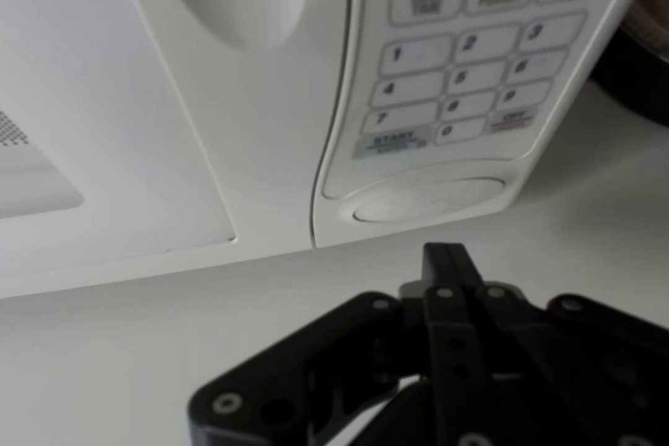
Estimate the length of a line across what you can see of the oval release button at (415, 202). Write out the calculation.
True size ≈ 6.3 cm
Opposite edges: (354, 215), (503, 186)
Apparent size = √((503 − 354)² + (215 − 186)²) = 152 px
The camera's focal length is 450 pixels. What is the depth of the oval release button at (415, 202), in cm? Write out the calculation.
Distance = focal length × true size ÷ apparent size = 450 × 6.3 ÷ 152 = 18.7 cm
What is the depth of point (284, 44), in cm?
10.7
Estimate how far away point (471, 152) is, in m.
0.17
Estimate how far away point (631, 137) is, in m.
0.27
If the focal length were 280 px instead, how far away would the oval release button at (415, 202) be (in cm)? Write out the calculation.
Distance = focal length × true size ÷ apparent size = 280 × 6.3 ÷ 152 = 11.6 cm
